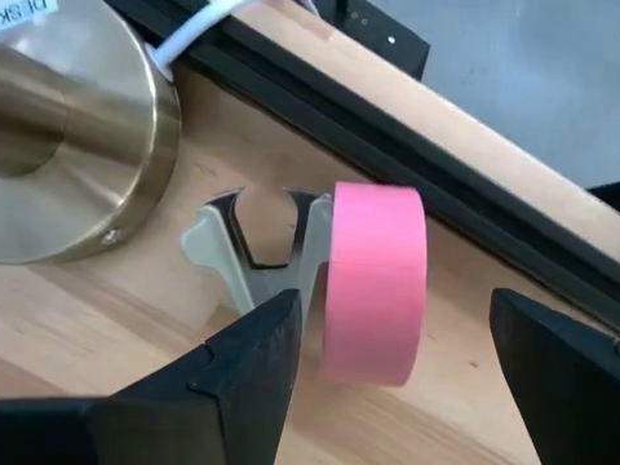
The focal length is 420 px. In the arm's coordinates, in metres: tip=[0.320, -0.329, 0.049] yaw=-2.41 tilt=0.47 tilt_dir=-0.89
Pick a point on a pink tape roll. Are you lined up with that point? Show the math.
Pink tape roll: at (372, 280)
Where the gripper would land: (404, 303)
Offset right in the image ≈ -0.008 m
Offset up in the image ≈ 0.006 m
Image right, in the arm's axes = (cos(yaw), sin(yaw)) = (cos(-2.41), sin(-2.41)) = (-0.744, -0.668)
Image up, in the arm's axes = (-sin(yaw), cos(yaw)) = (0.668, -0.744)
Move = offset right × image right + offset up × image up = -0.008 × (-0.744, -0.668) + 0.006 × (0.668, -0.744) = (0.010, 0.001) m
Target = tip + move = (0.320, -0.329) + (0.010, 0.001) = (0.330, -0.328) m
Length of the move = √(0.010² + 0.001²) = 0.010 m
Lined up (within 0.02 m)? 0.010 < 0.02, so yes
